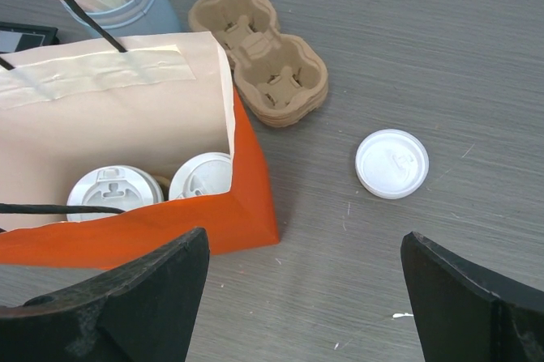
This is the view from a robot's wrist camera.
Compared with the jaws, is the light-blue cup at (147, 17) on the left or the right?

left

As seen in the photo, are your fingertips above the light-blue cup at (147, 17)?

no

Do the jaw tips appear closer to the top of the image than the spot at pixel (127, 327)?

yes

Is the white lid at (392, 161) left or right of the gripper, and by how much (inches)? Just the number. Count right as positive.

4.4

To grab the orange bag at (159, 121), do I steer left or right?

left

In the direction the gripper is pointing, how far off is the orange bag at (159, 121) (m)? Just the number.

0.178

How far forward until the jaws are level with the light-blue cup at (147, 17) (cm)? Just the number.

33.3

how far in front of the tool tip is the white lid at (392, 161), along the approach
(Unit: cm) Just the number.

24.7

